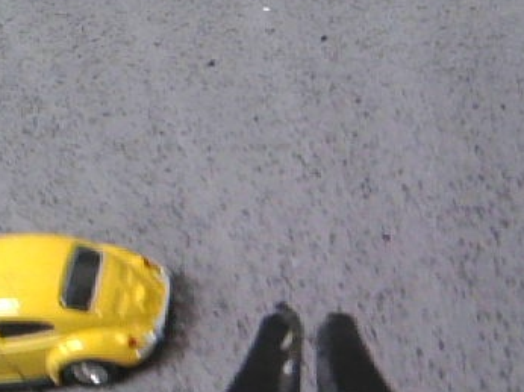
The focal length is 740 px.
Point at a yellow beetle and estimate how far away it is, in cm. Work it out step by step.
Pixel: (26, 308)
Edge pixels: (4, 237), (18, 381)
Size in pixels = sqrt((18 - 4)**2 + (381 - 237)**2) = 145 px
Real size ~ 4.9 cm
Distance = focal length * real size / size in pixels = 740 * 4.9 / 145 = 25.0 cm
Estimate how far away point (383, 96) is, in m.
0.339
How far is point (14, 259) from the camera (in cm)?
25.3
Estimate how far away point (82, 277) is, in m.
0.250
